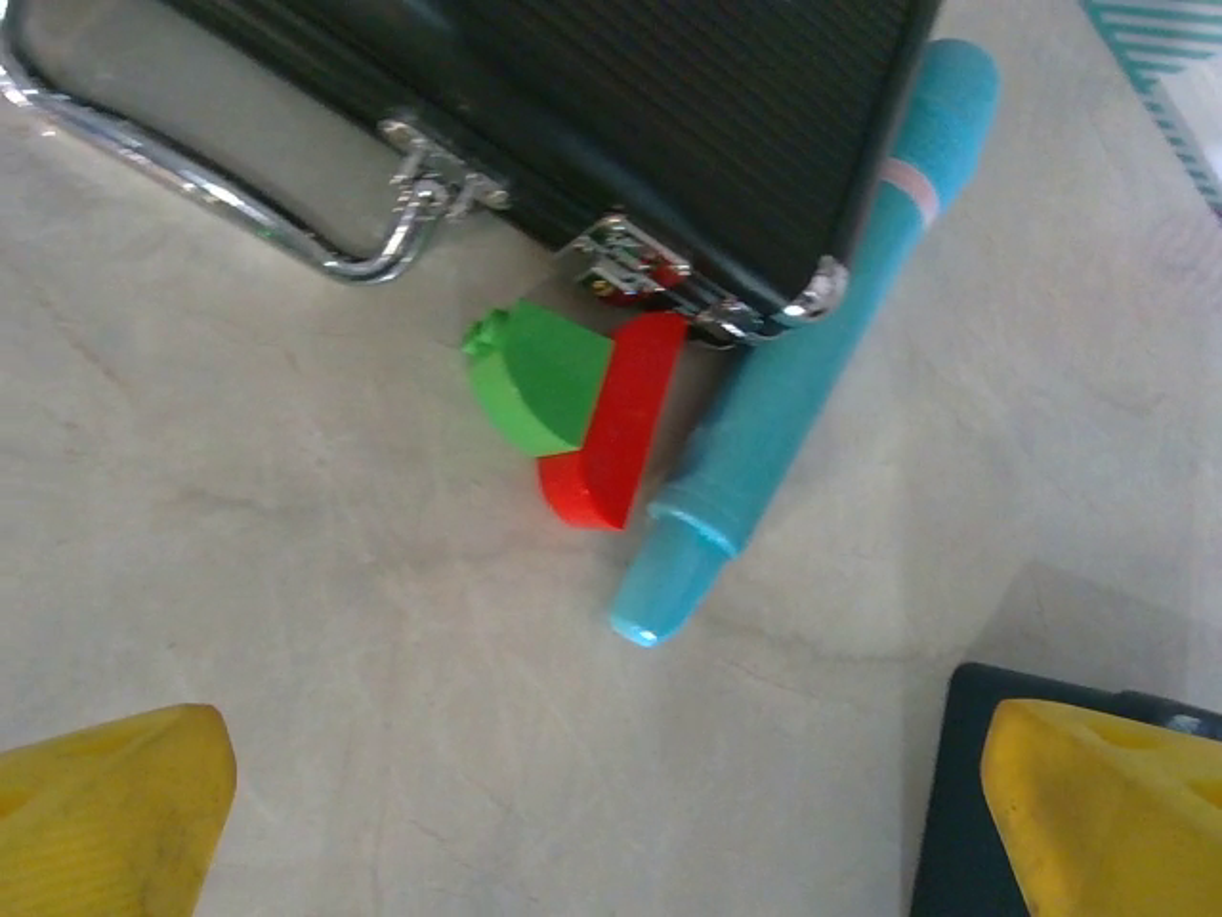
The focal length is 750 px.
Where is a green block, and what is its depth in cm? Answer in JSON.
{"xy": [537, 367], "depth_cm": 19.3}
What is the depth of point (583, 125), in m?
0.166
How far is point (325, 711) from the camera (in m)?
0.196
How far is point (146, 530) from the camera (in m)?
0.180
